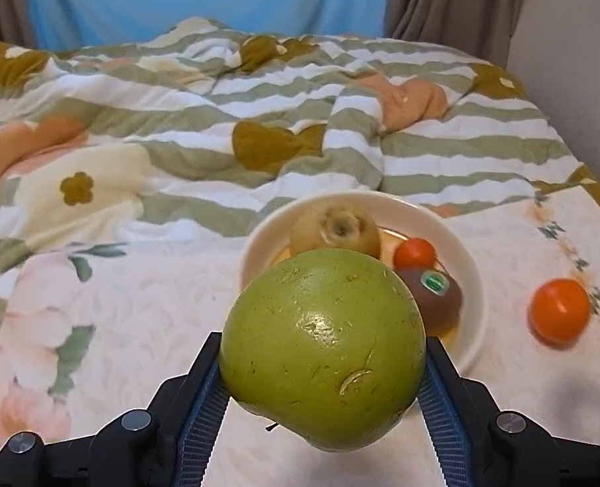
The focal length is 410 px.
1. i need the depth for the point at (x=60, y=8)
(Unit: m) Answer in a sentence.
Measured from the camera, the point at (x=60, y=8) is 1.131 meters away.
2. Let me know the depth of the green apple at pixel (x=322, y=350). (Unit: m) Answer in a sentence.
Seen from the camera, the green apple at pixel (x=322, y=350) lies at a depth of 0.084 meters.
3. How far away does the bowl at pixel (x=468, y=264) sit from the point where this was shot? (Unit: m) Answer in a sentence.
Looking through the camera, the bowl at pixel (x=468, y=264) is about 0.325 meters away.
